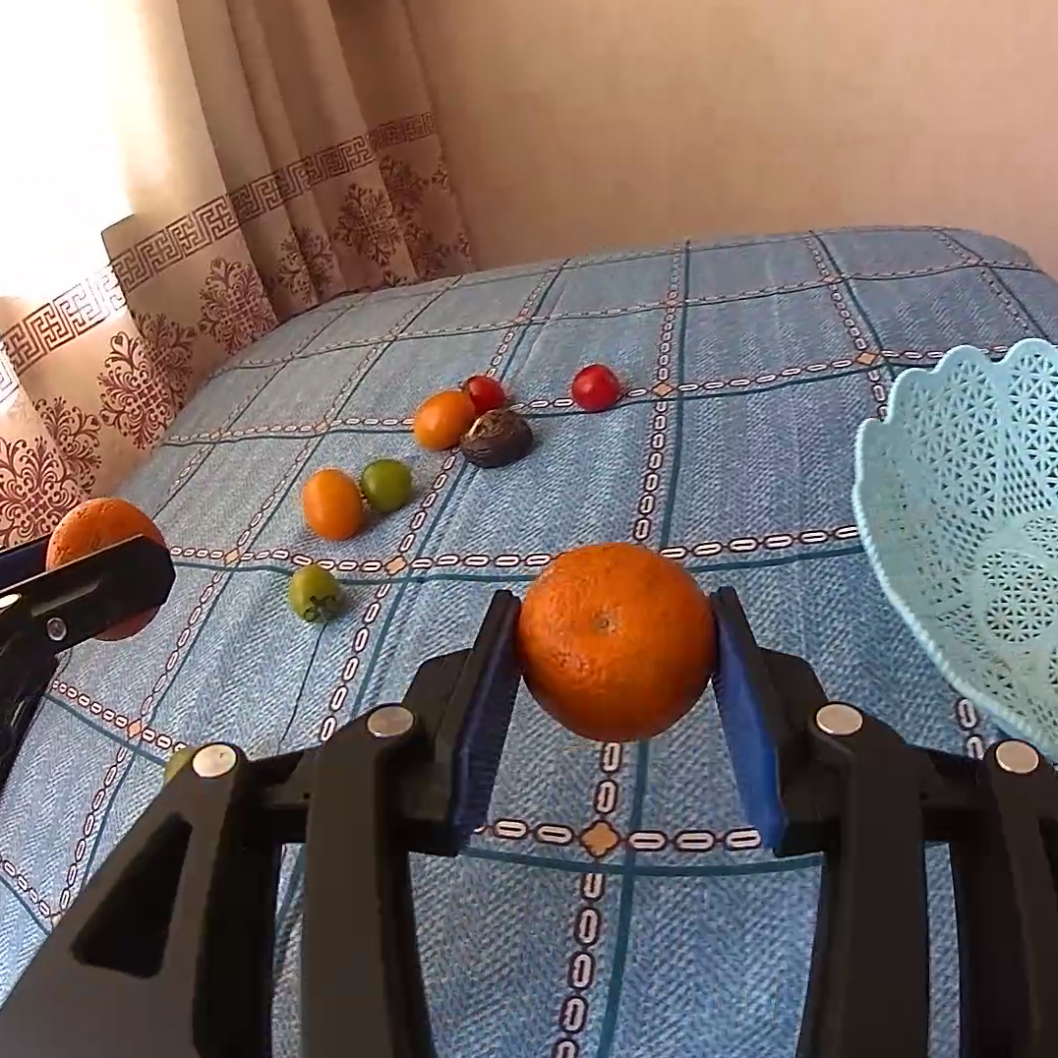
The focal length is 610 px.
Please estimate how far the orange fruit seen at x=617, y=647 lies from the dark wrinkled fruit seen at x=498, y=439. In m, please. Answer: 0.250 m.
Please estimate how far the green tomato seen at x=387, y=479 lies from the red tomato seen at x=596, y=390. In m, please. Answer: 0.132 m.
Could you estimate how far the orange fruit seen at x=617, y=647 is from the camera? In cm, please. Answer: 9.8 cm.
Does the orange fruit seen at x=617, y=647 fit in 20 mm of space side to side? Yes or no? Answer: No.
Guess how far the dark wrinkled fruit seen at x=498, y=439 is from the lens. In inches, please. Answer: 13.2 in.
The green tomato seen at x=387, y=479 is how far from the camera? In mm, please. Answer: 322 mm.
